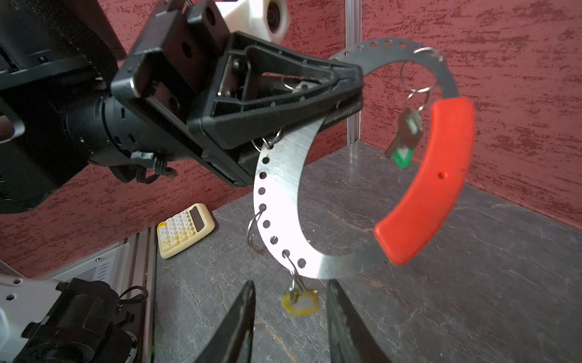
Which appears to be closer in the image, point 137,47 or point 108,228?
point 137,47

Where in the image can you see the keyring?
(280,188)

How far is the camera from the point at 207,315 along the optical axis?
357 mm

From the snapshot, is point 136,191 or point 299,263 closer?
point 299,263

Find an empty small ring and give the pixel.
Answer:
(256, 232)

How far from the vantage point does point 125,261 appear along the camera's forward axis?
0.492 metres

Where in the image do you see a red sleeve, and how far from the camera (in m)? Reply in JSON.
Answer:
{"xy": [434, 182], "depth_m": 0.092}

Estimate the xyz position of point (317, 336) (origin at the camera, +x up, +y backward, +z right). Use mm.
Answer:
(-224, -305, 45)

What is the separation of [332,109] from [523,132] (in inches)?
20.24

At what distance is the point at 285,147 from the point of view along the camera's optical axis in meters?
0.114

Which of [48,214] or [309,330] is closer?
[309,330]

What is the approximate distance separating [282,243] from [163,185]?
21.99 inches

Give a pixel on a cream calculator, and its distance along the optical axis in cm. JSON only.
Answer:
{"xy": [185, 229], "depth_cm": 50.7}

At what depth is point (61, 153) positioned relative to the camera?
5.54 inches

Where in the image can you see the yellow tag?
(301, 303)

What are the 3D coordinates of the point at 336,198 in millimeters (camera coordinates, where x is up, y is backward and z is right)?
(-55, -535, 129)

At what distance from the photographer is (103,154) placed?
0.142 metres

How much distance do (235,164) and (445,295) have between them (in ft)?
1.256

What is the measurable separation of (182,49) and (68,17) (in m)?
0.074

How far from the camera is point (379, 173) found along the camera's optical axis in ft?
1.936

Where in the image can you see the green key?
(406, 138)

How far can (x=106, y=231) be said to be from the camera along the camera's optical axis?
52.9 cm

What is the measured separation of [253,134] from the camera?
106mm
